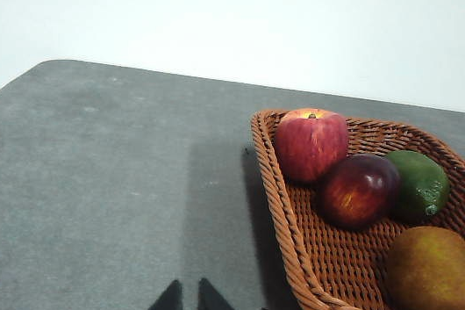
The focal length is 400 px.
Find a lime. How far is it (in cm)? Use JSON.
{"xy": [420, 185], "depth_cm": 33.6}
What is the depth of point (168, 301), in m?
0.105
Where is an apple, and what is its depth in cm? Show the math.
Location: (311, 144)
Edges: (311, 108), (311, 183)
Size in pixels = 183 − 108 = 75 px
Actual size ≈ 7.3 cm
Depth = focal length × actual size ÷ size in pixels = 400 × 7.3 ÷ 75 = 38.9 cm
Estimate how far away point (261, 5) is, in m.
0.640
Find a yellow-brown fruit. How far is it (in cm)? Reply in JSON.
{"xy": [428, 273], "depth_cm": 24.7}
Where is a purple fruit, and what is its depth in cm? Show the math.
Location: (359, 191)
Edges: (329, 221), (390, 161)
Size in pixels = √((390 − 329)² + (221 − 161)²) = 86 px
Actual size ≈ 6.9 cm
Depth = focal length × actual size ÷ size in pixels = 400 × 6.9 ÷ 86 = 32.1 cm
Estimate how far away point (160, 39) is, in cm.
67.4
